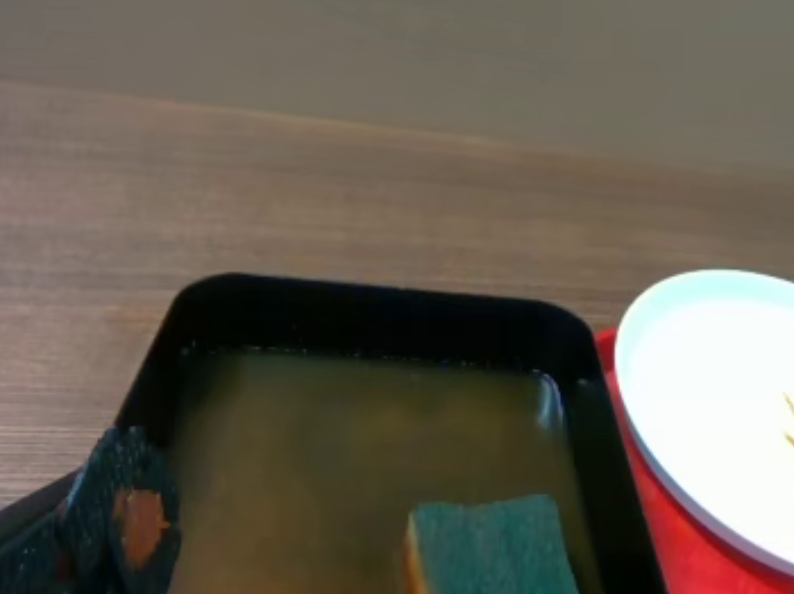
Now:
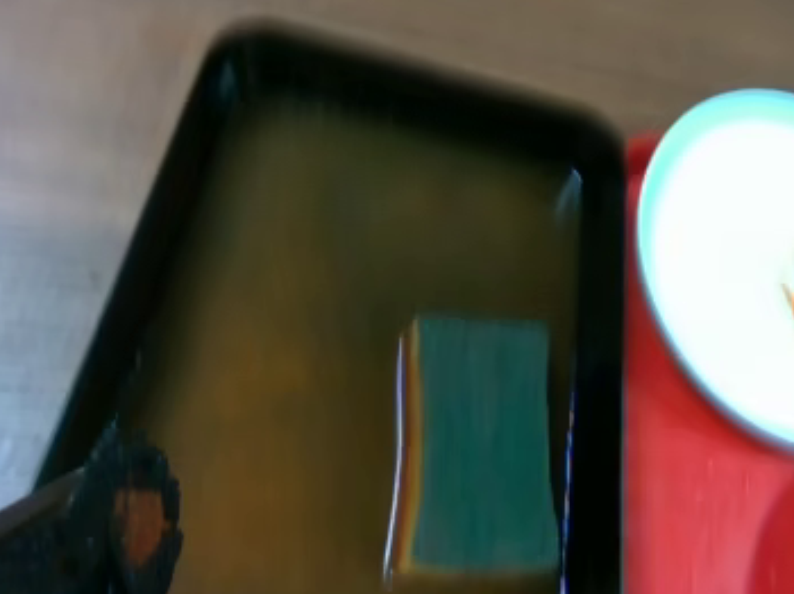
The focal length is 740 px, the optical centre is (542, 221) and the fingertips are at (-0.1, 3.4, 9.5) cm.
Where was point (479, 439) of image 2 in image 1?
out of view
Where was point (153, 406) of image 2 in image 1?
out of view
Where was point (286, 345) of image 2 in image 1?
[272, 581]
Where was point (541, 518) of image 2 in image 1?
out of view
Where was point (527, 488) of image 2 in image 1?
out of view
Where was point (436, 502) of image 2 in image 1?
out of view
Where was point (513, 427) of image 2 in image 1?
out of view
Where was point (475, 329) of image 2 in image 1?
[475, 510]
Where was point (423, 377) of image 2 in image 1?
[426, 568]
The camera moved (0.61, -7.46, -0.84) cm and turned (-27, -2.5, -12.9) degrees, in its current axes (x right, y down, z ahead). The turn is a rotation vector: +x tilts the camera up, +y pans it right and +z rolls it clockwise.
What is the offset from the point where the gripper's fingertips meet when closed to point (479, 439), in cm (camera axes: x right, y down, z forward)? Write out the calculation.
Same point in image 1: out of view, so can't triangulate
Depth by eye ≈ 26.9 cm
Right of the camera = (x - centre x) · depth / focal length = (479 - 542) · 26.9 / 740 = -2.3 cm
Down from the camera = (y - centre y) · depth / focal length = (439 - 221) · 26.9 / 740 = 7.9 cm
Offset = (right, down, depth) - fingertips = (-2.3, 7.9, 26.9) - (-0.1, 3.4, 9.5) = (-2.2, 4.5, 17.4) cm
Between the fingers? no
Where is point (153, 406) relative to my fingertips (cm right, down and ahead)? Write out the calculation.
Same point in image 1: out of view, so can't triangulate
Depth by eye ≈ 26.2 cm
Right of the camera = (x - centre x) · depth / focal length = (153 - 542) · 26.2 / 740 = -13.8 cm
Down from the camera = (y - centre y) · depth / focal length = (406 - 221) · 26.2 / 740 = 6.5 cm
Offset = (right, down, depth) - fingertips = (-13.8, 6.5, 26.2) - (-0.1, 3.4, 9.5) = (-13.7, 3.1, 16.7) cm
Between the fingers? no
